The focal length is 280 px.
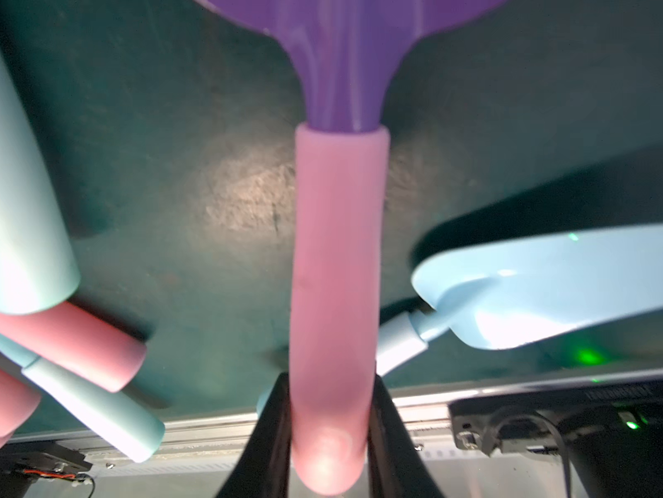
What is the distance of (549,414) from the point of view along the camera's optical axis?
0.654ft

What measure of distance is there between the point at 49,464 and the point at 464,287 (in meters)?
0.468

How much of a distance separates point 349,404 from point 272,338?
0.316ft

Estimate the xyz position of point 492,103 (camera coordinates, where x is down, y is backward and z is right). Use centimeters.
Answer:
(-4.1, -8.4, 4.8)

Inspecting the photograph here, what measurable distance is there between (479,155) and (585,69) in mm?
32

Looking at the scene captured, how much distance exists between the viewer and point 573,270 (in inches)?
4.15

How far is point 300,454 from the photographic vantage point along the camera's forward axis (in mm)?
81

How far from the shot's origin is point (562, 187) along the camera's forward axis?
102 mm

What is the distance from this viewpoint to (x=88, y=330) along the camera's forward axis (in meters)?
0.136

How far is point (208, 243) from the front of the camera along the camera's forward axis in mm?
118

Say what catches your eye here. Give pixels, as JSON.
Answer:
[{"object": "sixth purple shovel", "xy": [336, 279]}]

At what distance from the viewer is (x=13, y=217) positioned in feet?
0.267

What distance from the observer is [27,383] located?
0.199 metres

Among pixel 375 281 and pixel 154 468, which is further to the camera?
pixel 154 468

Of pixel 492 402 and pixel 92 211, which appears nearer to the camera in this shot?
pixel 92 211

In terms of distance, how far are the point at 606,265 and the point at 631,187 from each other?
1.09 inches

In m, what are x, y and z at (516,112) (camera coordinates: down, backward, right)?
(-0.039, -0.086, 0.056)
